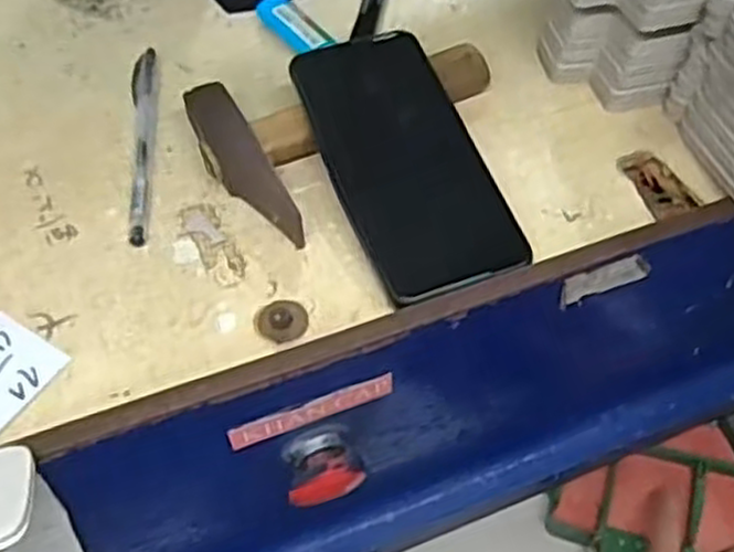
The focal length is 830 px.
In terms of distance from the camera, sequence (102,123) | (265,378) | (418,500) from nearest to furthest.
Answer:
1. (265,378)
2. (102,123)
3. (418,500)

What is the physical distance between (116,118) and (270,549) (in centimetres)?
26.9

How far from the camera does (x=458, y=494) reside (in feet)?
1.758

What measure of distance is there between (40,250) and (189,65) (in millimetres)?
152

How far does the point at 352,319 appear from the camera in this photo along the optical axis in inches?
15.37

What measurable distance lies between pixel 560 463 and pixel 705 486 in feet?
0.471

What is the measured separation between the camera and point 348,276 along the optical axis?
0.407m

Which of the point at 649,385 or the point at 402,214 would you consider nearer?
the point at 402,214

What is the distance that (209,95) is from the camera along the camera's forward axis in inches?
17.94

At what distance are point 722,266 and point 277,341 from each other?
30.9 centimetres

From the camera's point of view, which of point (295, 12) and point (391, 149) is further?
point (295, 12)

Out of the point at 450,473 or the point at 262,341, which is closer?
the point at 262,341

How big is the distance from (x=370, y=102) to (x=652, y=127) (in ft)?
0.549

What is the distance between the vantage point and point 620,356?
0.564 m

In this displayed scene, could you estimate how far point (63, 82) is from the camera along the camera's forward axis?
1.633ft

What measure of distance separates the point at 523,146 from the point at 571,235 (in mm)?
67

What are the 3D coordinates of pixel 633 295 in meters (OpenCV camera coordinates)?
(0.180, 0.013, 0.555)

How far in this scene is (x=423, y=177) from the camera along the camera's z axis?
16.22 inches

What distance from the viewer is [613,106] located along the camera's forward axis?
478mm

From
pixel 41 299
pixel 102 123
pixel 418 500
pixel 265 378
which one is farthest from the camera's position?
pixel 418 500

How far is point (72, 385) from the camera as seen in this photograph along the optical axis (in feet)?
1.222

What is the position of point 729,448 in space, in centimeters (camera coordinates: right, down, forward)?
(28.2, 13.5, 64.0)

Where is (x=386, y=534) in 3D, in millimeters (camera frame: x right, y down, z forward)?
(13, 161, 525)
